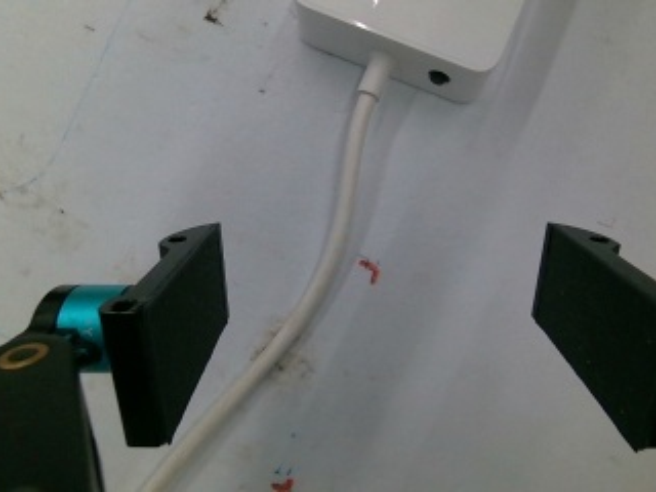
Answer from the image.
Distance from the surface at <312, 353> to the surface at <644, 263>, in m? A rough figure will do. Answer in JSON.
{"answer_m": 0.15}
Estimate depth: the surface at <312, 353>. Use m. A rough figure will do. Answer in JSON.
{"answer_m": 0.19}
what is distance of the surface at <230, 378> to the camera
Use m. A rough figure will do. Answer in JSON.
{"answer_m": 0.19}
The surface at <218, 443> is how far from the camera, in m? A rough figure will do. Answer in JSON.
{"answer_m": 0.19}
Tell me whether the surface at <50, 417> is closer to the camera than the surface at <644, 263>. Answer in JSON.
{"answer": true}
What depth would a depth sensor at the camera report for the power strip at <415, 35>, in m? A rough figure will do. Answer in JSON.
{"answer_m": 0.17}
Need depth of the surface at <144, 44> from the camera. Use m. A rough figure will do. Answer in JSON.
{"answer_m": 0.21}
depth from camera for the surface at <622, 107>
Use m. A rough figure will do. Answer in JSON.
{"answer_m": 0.19}
